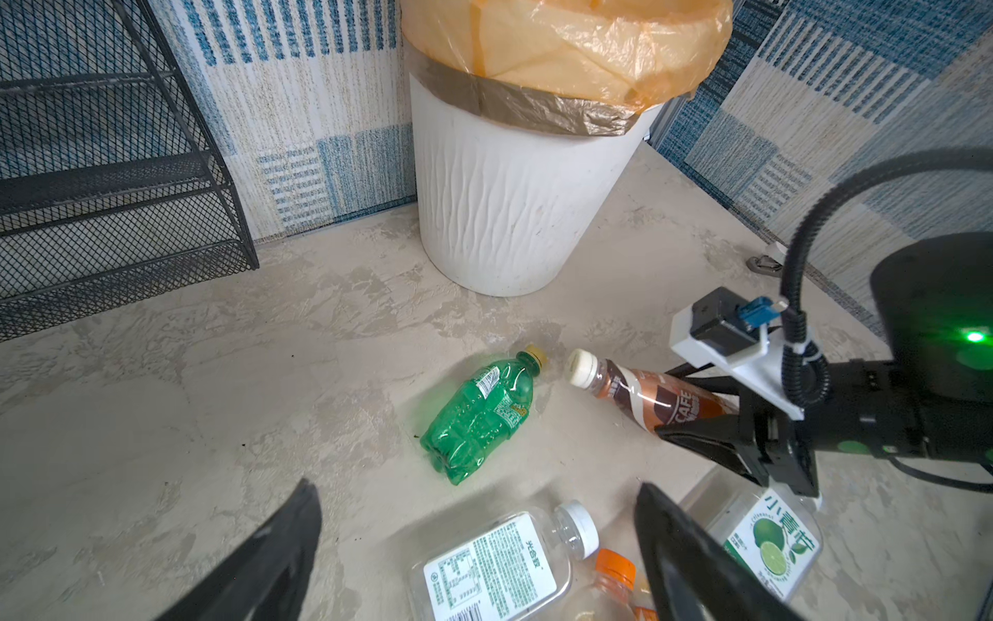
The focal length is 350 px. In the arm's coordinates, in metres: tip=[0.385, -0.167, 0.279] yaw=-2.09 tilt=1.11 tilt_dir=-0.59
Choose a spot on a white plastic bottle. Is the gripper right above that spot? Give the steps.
White plastic bottle: pixel (494, 576)
Where the gripper would land: (436, 552)
Offset right in the picture ≈ 0.045 m
Offset up in the picture ≈ -0.016 m
Picture right, in the arm's axes = (cos(yaw), sin(yaw)) = (cos(-2.09), sin(-2.09)) = (-0.496, -0.868)
Picture up, in the arm's axes = (-sin(yaw), cos(yaw)) = (0.868, -0.496)
Move = offset right * picture right + offset up * picture up = 0.045 * (-0.496, -0.868) + (-0.016) * (0.868, -0.496) = (-0.036, -0.031) m
Goal = tip + move = (0.385, -0.167) + (-0.036, -0.031) = (0.349, -0.198) m
Length of the move = sqrt((-0.036)^2 + (-0.031)^2) = 0.048 m
Lined up (within 0.02 m)? 0.048 >= 0.02, so no
